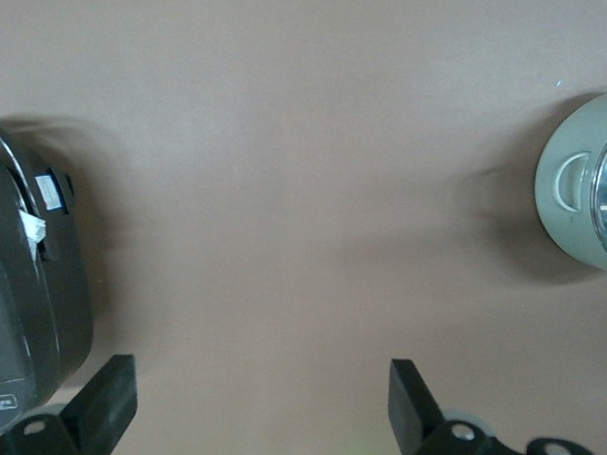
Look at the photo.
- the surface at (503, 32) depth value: 598 millimeters
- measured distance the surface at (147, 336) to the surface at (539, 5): 743 millimeters
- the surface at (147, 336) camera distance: 661 millimeters
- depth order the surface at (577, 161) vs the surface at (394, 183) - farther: The surface at (394, 183)
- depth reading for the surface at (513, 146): 626 millimeters
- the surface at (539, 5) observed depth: 593 millimeters
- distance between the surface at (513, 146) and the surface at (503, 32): 158 millimeters
